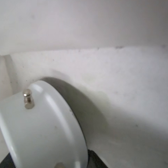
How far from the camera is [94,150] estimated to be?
4.60 inches

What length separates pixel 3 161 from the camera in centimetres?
6.5

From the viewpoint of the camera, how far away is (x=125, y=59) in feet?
0.22

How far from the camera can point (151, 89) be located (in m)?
0.07

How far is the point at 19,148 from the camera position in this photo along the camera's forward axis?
63 mm

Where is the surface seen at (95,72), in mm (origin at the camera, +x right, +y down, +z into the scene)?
(6, -7, 78)

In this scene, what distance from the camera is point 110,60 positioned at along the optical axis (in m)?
0.07

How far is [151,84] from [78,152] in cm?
5.9

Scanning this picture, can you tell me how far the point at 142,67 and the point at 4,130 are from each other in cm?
8.6

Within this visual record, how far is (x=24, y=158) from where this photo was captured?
0.205ft

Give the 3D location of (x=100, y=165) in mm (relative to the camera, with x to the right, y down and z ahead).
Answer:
(10, 48, 77)

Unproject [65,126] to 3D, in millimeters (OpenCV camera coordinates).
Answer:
(-13, 27, 79)

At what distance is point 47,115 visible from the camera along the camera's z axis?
79 millimetres

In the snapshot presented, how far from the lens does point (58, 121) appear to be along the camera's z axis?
0.08m

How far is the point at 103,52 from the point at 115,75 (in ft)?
0.04

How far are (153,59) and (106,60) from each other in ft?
0.07
